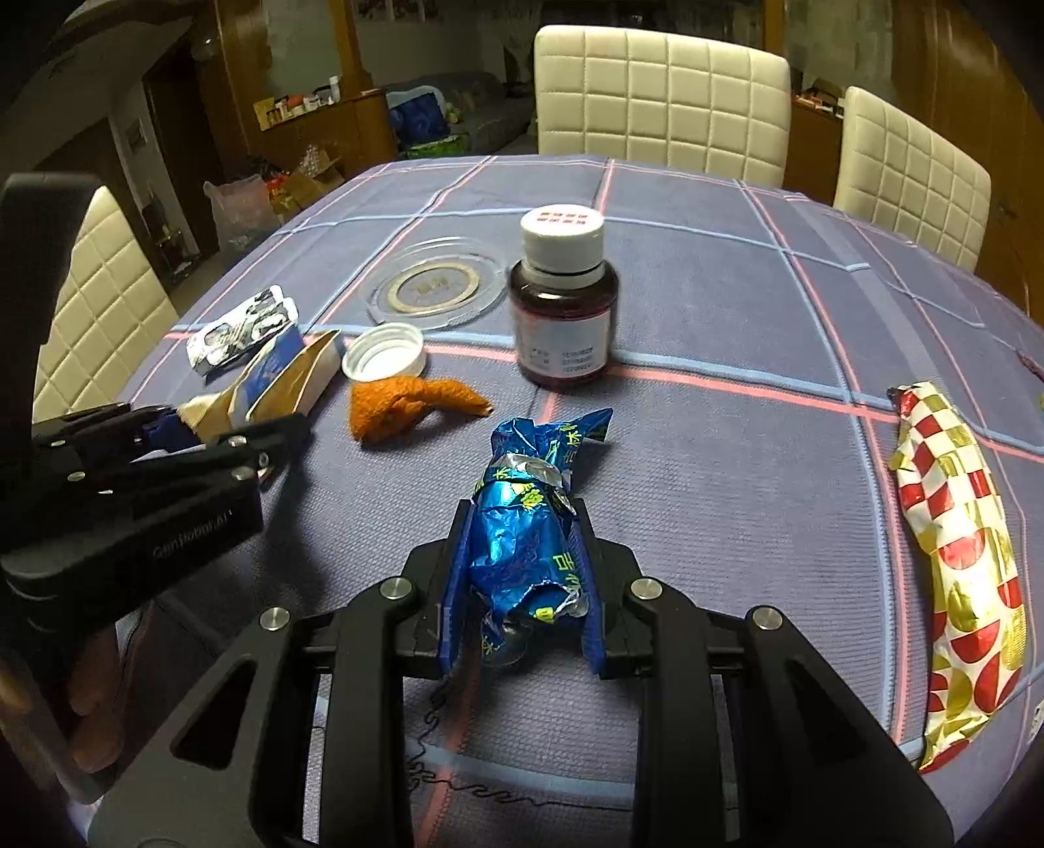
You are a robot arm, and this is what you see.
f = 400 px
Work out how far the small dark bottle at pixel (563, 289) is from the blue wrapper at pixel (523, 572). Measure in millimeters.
about 97 millimeters
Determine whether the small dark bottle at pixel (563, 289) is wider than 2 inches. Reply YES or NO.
NO
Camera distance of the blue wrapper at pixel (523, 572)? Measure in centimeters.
about 8.2 centimeters
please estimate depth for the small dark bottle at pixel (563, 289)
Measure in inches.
about 5.4 inches
